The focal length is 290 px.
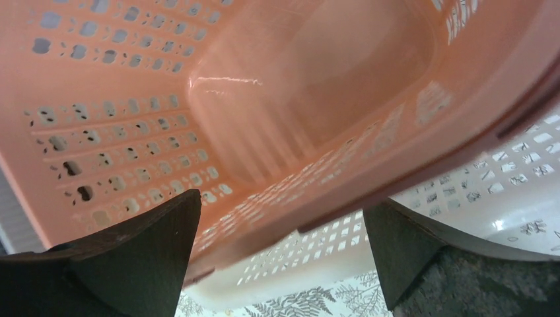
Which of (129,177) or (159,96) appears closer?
(129,177)

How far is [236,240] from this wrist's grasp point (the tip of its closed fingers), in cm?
4.1

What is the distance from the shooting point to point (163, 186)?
0.25m

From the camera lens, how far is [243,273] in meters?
0.23

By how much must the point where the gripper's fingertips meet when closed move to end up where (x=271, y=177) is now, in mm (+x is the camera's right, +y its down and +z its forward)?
(-11, -1, 162)

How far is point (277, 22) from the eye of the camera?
0.27 metres

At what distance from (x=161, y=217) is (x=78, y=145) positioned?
16.4 centimetres

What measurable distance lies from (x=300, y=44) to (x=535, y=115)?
22.7 centimetres

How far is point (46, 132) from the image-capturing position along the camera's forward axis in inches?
8.06

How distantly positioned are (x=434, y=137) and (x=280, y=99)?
227 mm

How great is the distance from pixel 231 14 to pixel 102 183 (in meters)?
0.19

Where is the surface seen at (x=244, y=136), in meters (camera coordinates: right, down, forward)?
(-0.042, -0.028, 0.314)

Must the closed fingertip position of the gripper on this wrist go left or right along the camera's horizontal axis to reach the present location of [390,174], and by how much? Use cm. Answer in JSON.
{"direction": "right", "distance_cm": 3.1}

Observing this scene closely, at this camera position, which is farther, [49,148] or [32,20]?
[49,148]

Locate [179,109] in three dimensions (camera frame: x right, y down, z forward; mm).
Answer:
(-112, -56, 308)

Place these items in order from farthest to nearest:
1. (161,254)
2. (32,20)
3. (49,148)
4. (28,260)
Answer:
(49,148), (32,20), (161,254), (28,260)

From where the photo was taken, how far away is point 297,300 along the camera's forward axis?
33.8 centimetres

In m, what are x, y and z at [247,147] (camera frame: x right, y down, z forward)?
(-0.038, -0.016, 0.315)

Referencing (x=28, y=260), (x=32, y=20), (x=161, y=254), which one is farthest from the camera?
(x=32, y=20)

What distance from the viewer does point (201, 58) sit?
0.995ft

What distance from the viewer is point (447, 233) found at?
0.09m

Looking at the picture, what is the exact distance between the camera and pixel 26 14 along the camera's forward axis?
0.568ft

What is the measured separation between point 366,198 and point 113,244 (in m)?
0.07

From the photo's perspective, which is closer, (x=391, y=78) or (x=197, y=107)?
(x=391, y=78)

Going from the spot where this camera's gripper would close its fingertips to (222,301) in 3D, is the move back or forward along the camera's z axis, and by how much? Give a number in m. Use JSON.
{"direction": "forward", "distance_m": 0.090}

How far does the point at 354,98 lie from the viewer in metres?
0.26

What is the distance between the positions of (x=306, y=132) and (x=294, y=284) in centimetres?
14.2
